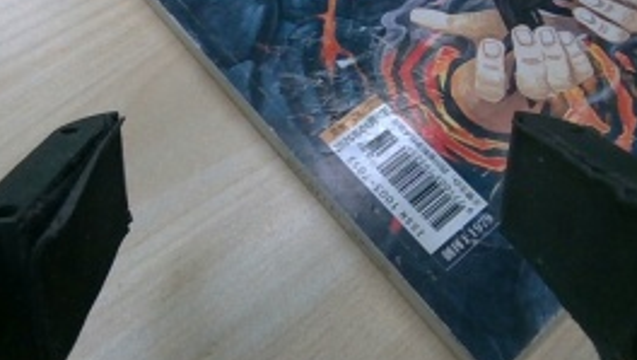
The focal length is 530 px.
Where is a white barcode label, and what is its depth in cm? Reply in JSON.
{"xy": [411, 184], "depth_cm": 12.8}
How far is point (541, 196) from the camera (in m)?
0.084
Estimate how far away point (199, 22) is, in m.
0.158
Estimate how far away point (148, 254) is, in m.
0.129
